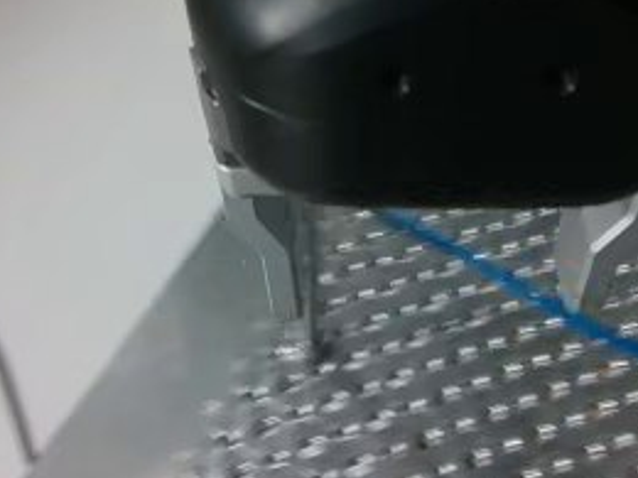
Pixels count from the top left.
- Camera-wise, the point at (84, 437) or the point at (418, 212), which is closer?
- The point at (84, 437), I think.
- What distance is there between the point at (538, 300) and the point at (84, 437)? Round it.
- It's about 19 cm.
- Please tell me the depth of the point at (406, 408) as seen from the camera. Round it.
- Depth: 30 cm.
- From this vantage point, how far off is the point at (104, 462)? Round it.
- Its depth is about 29 cm.
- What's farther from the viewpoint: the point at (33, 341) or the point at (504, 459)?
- Looks like the point at (33, 341).
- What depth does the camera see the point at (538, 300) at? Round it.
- Its depth is about 32 cm.
